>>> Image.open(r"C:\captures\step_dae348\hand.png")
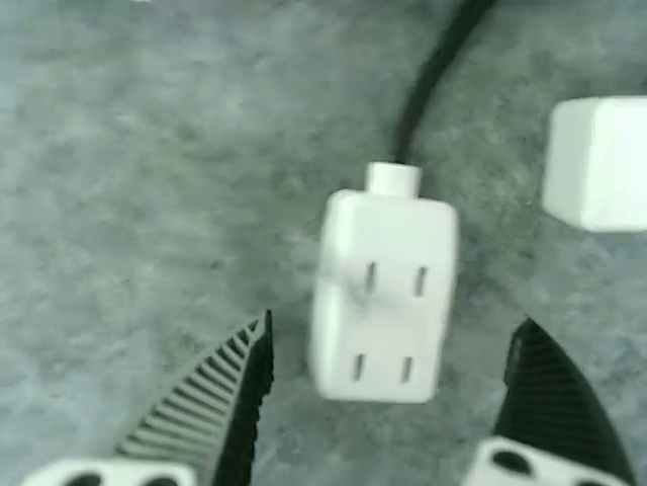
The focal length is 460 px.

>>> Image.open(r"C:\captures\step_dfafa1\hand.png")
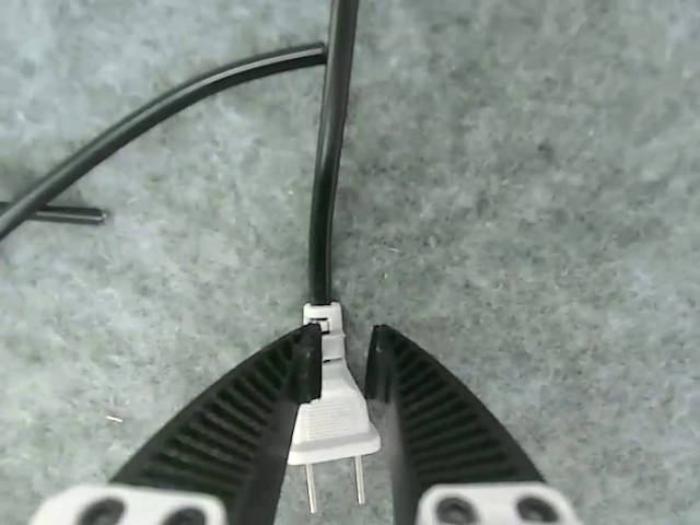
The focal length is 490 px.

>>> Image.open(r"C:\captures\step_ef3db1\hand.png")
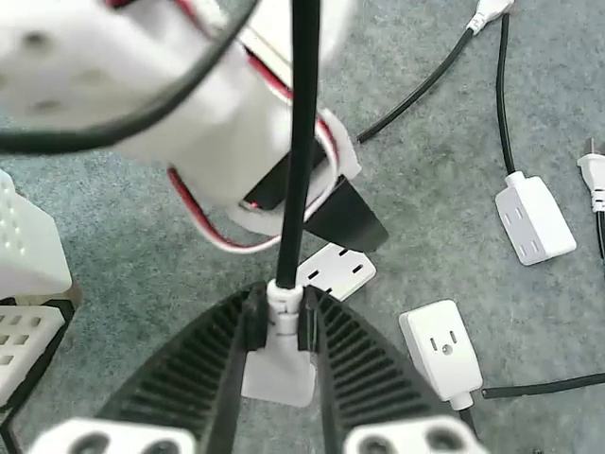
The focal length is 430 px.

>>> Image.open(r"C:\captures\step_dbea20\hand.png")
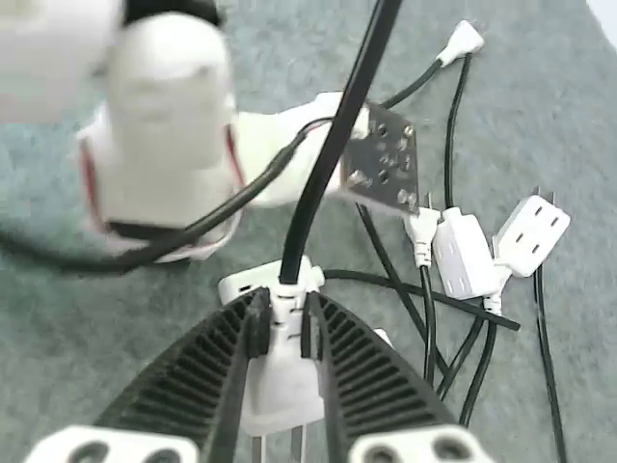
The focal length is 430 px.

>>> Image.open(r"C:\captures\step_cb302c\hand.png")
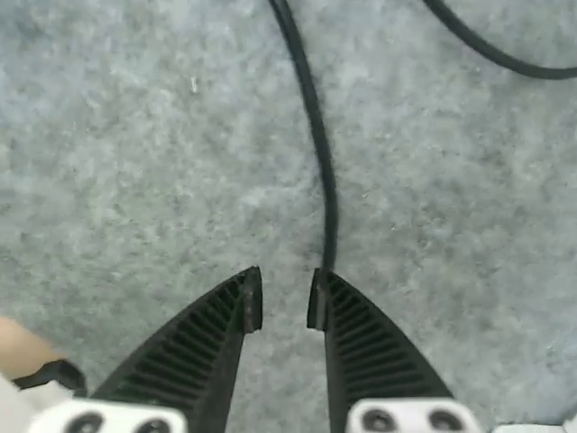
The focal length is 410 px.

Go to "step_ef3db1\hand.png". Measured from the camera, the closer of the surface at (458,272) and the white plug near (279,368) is the white plug near (279,368).
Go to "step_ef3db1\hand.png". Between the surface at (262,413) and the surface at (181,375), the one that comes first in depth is the surface at (181,375).
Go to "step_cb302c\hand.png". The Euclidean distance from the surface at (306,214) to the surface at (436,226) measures 5.1 centimeters.
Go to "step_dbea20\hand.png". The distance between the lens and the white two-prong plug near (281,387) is 12.8 centimeters.
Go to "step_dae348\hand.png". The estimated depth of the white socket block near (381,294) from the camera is 11.0 centimeters.
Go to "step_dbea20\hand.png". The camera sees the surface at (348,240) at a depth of 27.2 centimeters.
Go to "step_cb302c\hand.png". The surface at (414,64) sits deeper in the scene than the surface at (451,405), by 5.4 centimeters.
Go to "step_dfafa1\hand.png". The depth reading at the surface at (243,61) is 11.2 centimeters.
